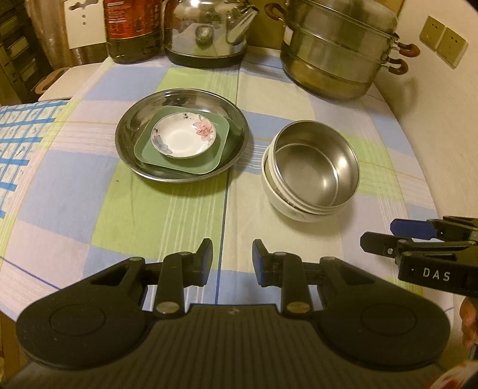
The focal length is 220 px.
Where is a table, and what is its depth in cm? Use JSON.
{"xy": [75, 191], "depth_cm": 28.5}
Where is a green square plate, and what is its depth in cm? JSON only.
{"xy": [215, 150], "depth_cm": 35.2}
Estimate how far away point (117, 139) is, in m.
0.30
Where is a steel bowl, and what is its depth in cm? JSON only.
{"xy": [317, 174], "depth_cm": 29.0}
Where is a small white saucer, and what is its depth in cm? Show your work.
Pixel: (182, 141)
Edges: (150, 134), (216, 134)
Size in pixels = 216 - 150 = 66 px
Real size ≈ 10.6 cm
Depth = focal length × real size / size in pixels = 220 × 10.6 / 66 = 35.3 cm
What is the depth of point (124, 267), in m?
0.08
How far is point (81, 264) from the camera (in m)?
0.23
